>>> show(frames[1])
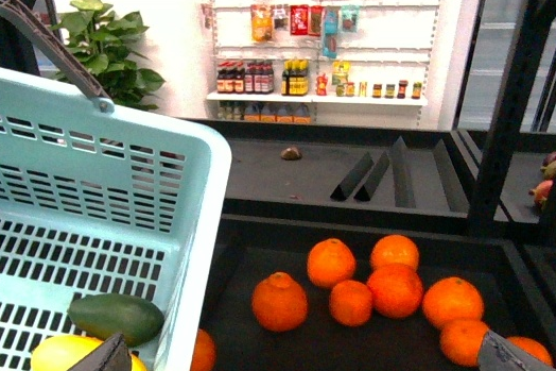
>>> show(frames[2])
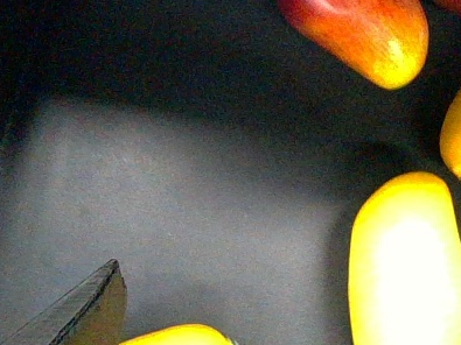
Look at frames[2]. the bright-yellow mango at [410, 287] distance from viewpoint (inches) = 8.8
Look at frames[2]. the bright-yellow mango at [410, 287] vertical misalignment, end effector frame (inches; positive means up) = -3.6
